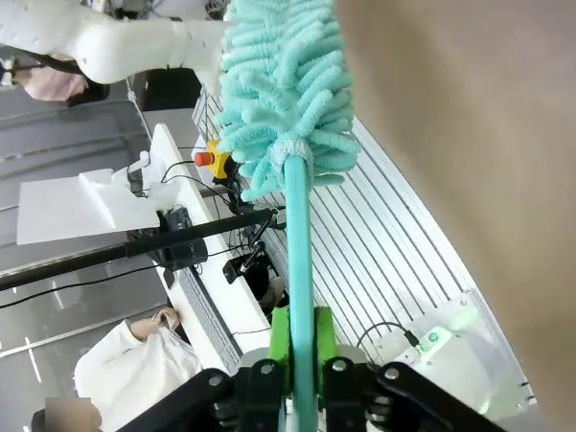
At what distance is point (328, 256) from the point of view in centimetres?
72.5

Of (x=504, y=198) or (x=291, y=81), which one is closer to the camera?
(x=291, y=81)

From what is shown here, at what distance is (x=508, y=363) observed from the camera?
402 millimetres

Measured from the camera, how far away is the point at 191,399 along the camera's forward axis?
0.277 feet

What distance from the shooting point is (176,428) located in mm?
76

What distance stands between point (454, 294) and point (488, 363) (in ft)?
0.409

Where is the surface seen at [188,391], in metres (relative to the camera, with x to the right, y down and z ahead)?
(-0.028, 0.050, 0.088)

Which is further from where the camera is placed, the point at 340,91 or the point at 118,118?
the point at 118,118

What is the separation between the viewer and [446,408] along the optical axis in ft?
0.257

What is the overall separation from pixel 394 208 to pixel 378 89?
24.0 cm

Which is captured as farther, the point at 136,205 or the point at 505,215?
the point at 136,205

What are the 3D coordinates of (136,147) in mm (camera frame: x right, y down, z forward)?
(-1661, -773, 3569)

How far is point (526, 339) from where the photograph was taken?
289 millimetres

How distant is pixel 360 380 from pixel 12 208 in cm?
353.4

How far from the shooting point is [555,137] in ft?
0.769

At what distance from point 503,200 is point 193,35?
567 mm

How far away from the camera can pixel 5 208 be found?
249.9cm
